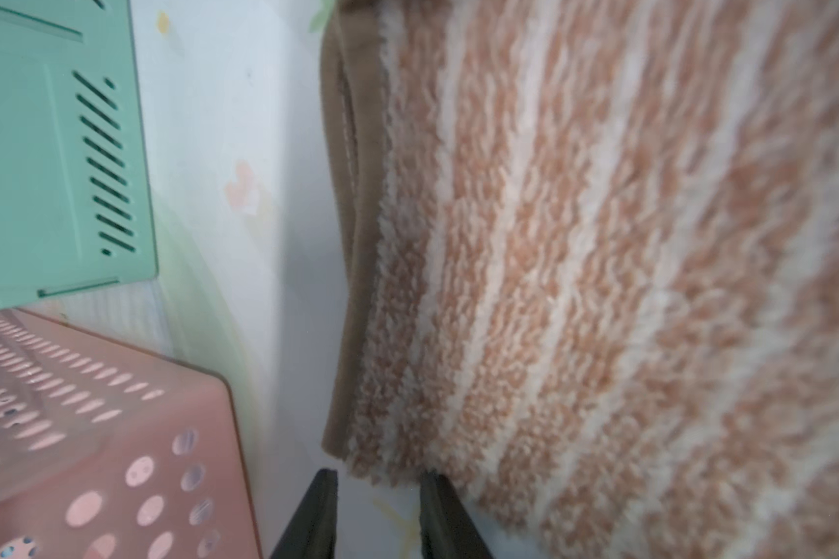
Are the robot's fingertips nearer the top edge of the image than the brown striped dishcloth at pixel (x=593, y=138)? No.
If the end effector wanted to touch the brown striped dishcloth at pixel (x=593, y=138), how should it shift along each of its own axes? 34 mm right, 83 mm up and 5 mm back to reach the brown striped dishcloth at pixel (x=593, y=138).
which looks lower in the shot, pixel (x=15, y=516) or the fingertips In the shot, pixel (x=15, y=516) appears lower than the fingertips.
